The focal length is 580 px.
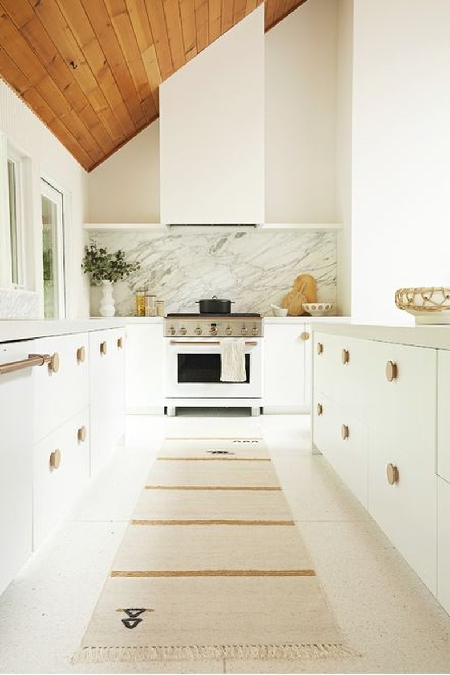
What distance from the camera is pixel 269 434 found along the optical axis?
381 centimetres

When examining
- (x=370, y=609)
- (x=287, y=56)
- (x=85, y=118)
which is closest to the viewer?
(x=370, y=609)

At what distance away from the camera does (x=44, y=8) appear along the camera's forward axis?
268 centimetres

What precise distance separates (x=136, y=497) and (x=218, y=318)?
2.22 metres

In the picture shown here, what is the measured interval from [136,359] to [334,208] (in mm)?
2205

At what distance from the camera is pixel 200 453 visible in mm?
3254

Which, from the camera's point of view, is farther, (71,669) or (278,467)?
(278,467)

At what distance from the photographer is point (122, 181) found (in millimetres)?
5109

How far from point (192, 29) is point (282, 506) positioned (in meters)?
3.41

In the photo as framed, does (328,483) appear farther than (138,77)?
No

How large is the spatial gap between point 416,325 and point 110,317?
3.43 m

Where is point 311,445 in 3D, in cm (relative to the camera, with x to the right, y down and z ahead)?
(50, 62, 329)

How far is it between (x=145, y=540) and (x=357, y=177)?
350 centimetres

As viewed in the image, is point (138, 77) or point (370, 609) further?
point (138, 77)

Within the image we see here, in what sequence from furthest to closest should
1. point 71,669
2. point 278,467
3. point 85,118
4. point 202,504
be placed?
point 85,118 → point 278,467 → point 202,504 → point 71,669

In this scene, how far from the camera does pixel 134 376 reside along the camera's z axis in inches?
180

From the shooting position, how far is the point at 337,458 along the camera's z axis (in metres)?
2.54

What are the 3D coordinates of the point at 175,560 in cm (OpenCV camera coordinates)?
(-16, 70, 182)

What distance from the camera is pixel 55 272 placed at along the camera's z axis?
14.3 feet

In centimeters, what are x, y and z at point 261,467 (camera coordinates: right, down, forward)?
(19, 67, 295)

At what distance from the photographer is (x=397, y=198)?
459cm

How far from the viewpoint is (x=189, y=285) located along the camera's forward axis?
201 inches

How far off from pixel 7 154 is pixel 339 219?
2851 mm
